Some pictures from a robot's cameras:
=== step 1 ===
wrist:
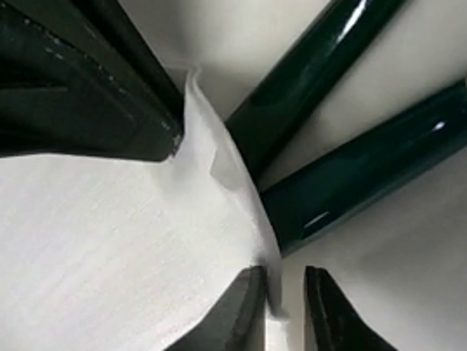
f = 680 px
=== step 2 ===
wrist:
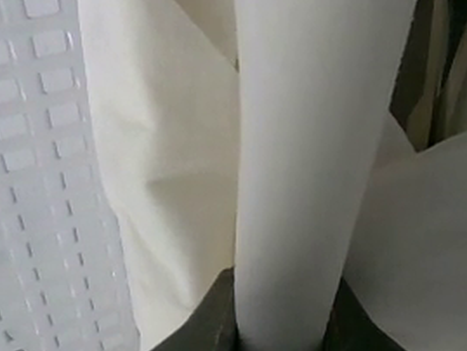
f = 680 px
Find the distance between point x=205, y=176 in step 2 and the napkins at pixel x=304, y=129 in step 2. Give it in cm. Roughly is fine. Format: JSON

{"estimate_cm": 6}

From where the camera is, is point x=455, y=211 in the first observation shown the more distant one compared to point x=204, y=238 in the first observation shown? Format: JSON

{"estimate": false}

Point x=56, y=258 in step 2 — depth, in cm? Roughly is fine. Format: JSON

{"estimate_cm": 18}

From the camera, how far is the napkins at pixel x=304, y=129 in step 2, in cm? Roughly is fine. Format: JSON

{"estimate_cm": 8}

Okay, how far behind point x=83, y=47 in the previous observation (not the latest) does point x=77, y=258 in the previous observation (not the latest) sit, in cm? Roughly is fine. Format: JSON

{"estimate_cm": 11}

